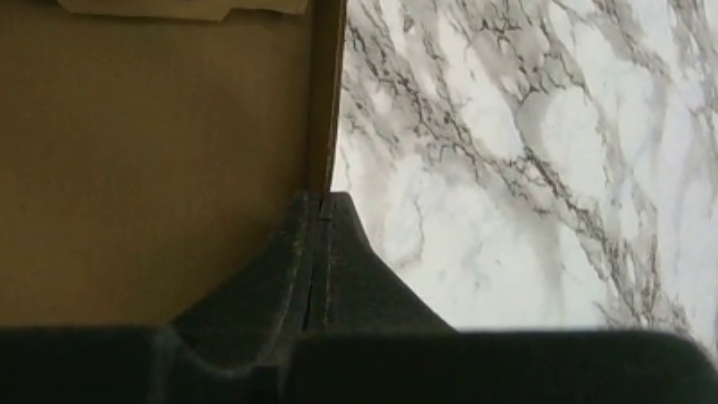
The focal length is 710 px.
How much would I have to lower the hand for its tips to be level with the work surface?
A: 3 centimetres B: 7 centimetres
B
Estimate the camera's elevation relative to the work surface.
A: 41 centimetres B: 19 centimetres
B
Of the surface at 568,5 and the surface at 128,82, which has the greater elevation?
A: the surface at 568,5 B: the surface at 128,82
B
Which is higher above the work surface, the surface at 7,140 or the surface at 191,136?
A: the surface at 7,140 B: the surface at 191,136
B
